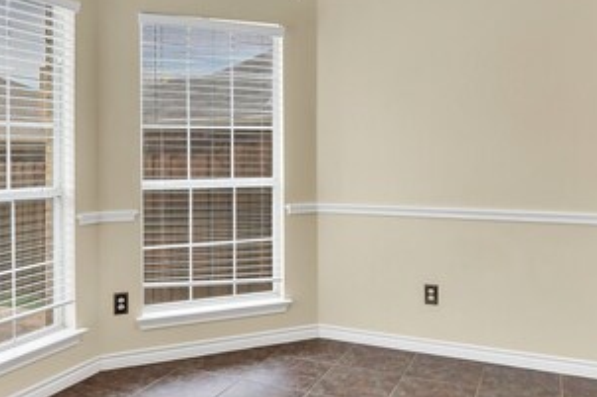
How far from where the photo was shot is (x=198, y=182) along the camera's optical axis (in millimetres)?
3535

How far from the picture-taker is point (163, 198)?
137 inches

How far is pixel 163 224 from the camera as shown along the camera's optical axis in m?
3.49

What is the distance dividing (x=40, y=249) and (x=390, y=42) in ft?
7.76

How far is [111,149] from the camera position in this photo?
327cm

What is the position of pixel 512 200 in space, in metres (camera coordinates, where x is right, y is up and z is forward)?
(1.26, 0.00, 3.31)

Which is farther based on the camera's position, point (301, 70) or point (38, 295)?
point (301, 70)

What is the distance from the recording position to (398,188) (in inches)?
142

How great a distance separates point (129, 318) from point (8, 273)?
81 centimetres

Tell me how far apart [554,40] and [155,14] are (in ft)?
7.56

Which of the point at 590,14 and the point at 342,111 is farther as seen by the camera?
the point at 342,111

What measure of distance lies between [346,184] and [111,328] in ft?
5.54

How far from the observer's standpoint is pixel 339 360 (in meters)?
3.50

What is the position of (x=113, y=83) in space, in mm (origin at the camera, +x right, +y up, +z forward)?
(-1064, 668, 3239)

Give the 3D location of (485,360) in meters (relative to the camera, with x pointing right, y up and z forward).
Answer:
(1.12, -0.96, 3.45)

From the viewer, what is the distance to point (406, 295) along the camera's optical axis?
143 inches

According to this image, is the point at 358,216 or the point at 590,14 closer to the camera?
the point at 590,14

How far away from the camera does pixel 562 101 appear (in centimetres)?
313

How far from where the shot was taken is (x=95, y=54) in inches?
126

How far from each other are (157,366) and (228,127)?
4.92 ft

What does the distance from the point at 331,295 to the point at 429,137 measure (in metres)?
1.24
